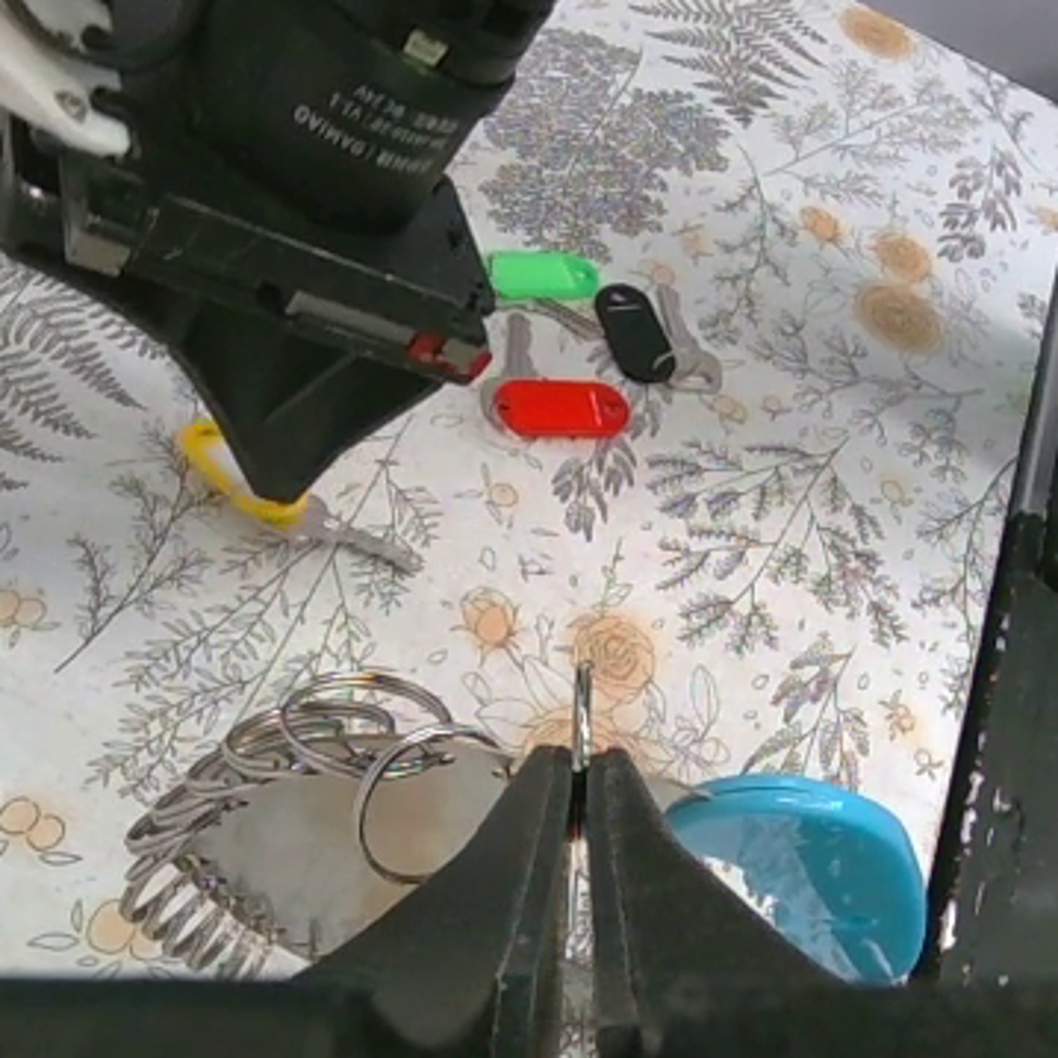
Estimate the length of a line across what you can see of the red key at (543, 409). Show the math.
True span ≈ 4.7 cm
Edges: (496, 409), (629, 409)
Span in pixels = 629 − 496 = 133 px
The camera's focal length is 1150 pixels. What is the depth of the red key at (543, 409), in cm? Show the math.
Distance from the camera = focal length × true span / span in pixels = 1150 × 4.7 / 133 = 40.6 cm
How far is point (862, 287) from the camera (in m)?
0.476
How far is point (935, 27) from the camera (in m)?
0.669
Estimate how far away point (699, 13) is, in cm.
55.2
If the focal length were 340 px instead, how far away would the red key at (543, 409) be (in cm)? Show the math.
Distance from the camera = focal length × true span / span in pixels = 340 × 4.7 / 133 = 12.0 cm
